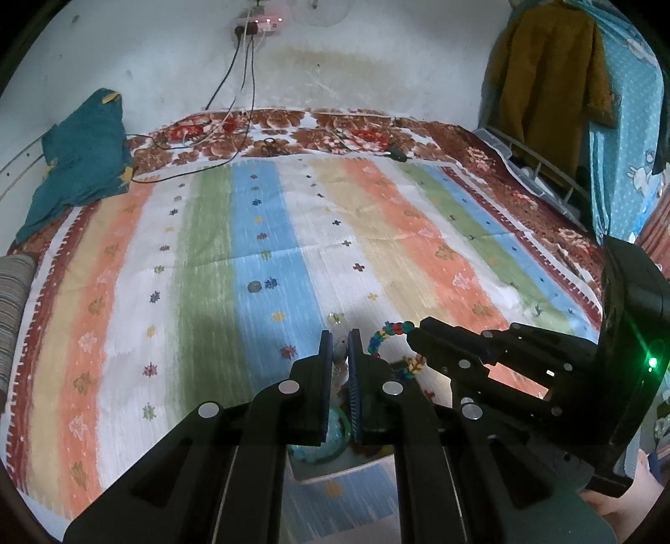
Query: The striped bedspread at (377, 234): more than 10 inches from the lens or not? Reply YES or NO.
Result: YES
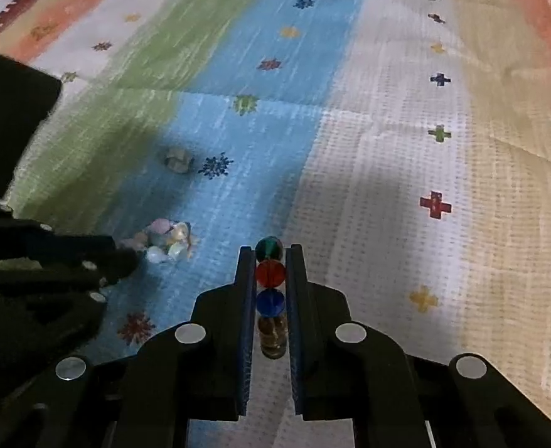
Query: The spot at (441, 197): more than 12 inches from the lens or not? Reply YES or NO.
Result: NO
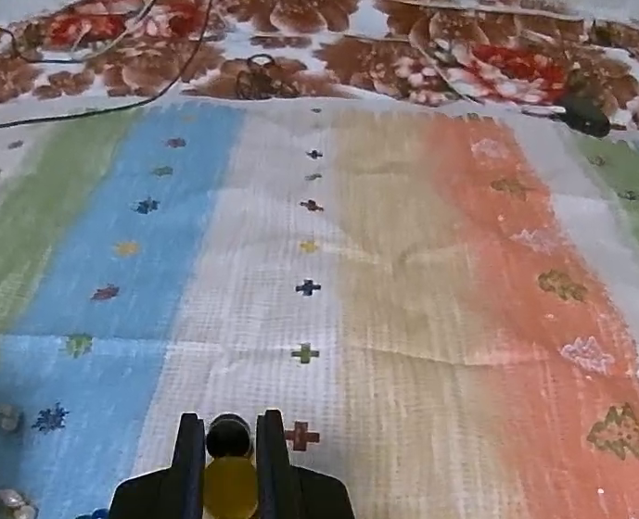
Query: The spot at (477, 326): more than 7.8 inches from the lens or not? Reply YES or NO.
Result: YES
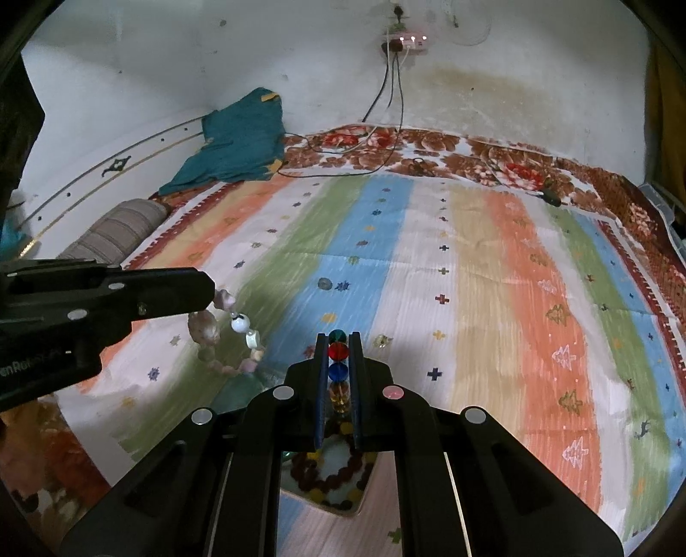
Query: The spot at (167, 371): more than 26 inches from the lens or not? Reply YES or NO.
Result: NO
